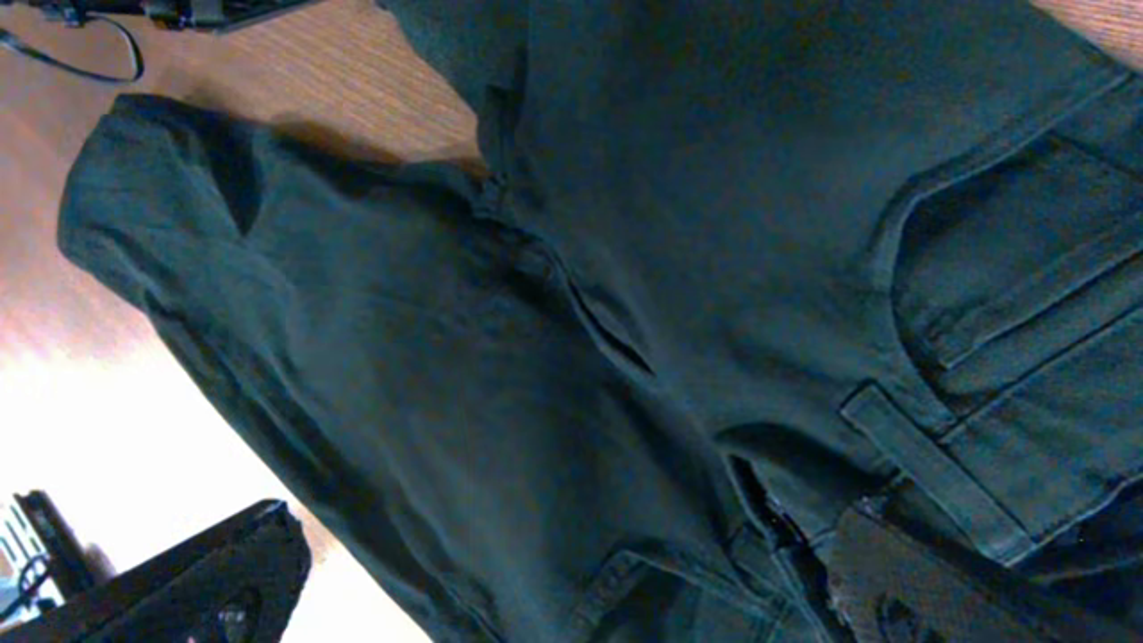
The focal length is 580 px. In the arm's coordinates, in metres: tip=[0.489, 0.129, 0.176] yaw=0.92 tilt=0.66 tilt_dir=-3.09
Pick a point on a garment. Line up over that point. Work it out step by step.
Garment: at (834, 231)
Where the gripper would land: (744, 427)
Offset right in the picture ≈ 0.036 m
Offset up in the picture ≈ 0.076 m
Picture right, in the arm's axes = (cos(yaw), sin(yaw)) = (cos(0.92), sin(0.92)) = (0.606, 0.796)
Picture up, in the arm's axes = (-sin(yaw), cos(yaw)) = (-0.796, 0.606)
Move = offset right · picture right + offset up · picture up = 0.036 · (0.606, 0.796) + 0.076 · (-0.796, 0.606) = (-0.039, 0.075) m
New position = tip + move = (0.489, 0.129) + (-0.039, 0.075) = (0.450, 0.204) m
Length of the move = √((-0.039)² + 0.075²) = 0.085 m
Already lined up (within 0.02 m)? 0.085 ≥ 0.02, so no
